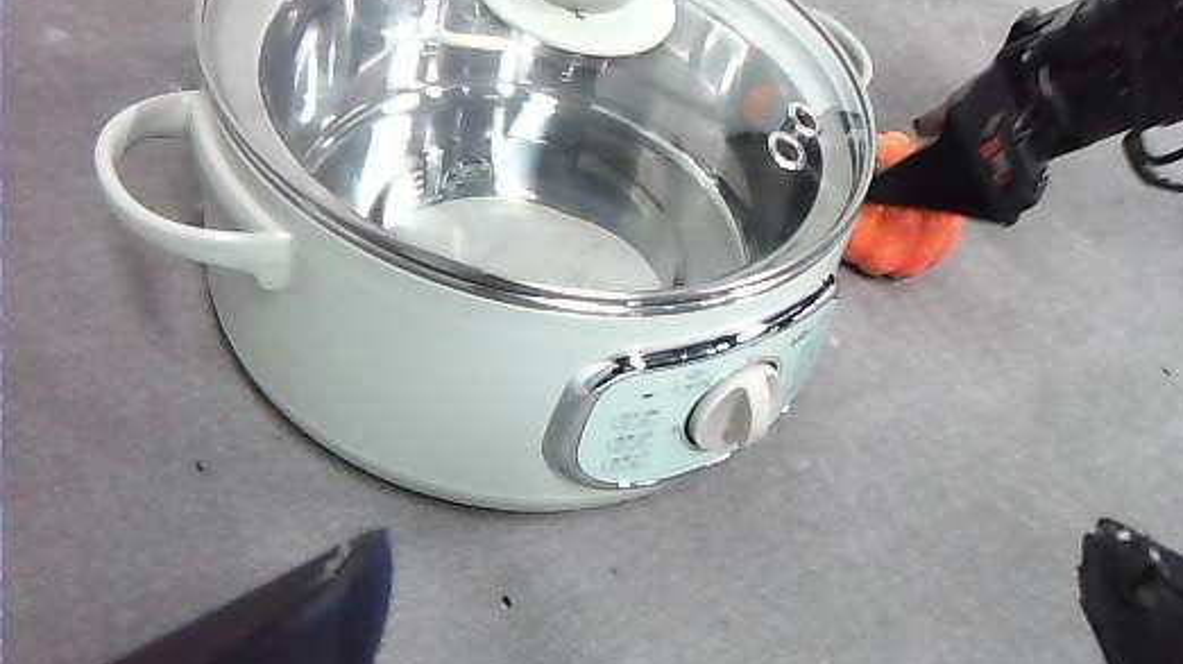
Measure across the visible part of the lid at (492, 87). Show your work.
True size ≈ 24.1 cm
Edges: (201, 58), (870, 125)
Apparent size = √((870 − 201)² + (125 − 58)²) = 672 px
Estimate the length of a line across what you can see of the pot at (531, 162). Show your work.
True size ≈ 23.9 cm
Edges: (200, 4), (807, 372)
Apparent size = √((807 − 200)² + (372 − 4)²) = 710 px
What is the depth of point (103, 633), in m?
0.34
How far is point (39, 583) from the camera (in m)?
0.34
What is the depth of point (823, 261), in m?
0.36
